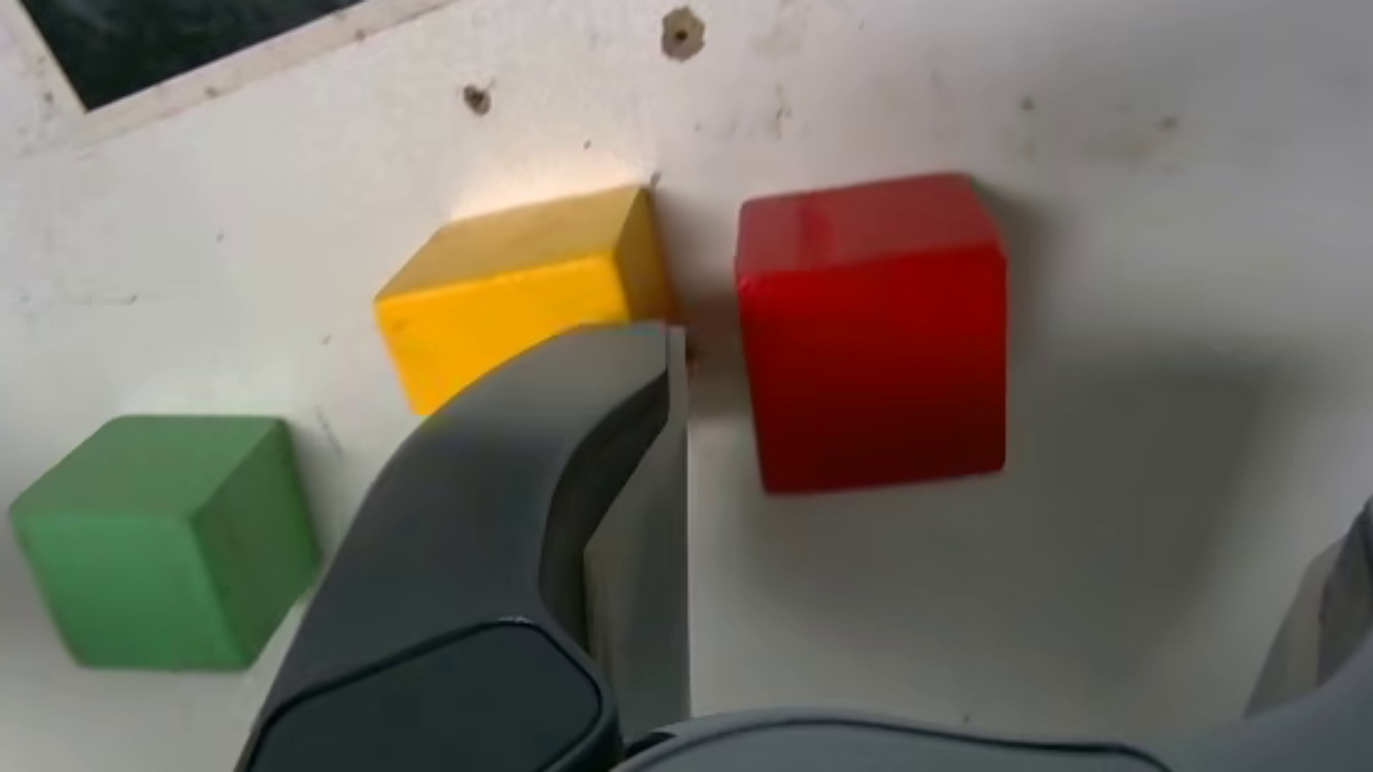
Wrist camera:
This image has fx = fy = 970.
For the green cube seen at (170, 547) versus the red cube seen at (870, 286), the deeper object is the green cube.
